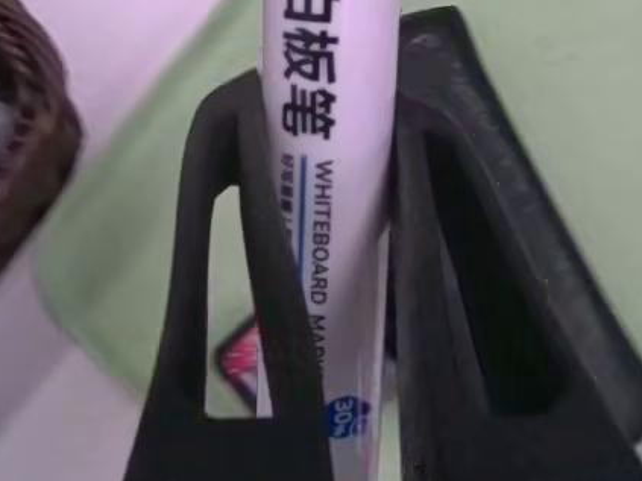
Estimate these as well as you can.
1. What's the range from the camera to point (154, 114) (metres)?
0.419 metres
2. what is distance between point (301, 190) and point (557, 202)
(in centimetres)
26.4 centimetres
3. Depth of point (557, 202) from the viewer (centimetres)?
37.4 centimetres
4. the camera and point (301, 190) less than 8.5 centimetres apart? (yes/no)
no
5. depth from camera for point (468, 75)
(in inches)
14.0 inches
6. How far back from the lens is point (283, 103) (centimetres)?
12.3 centimetres
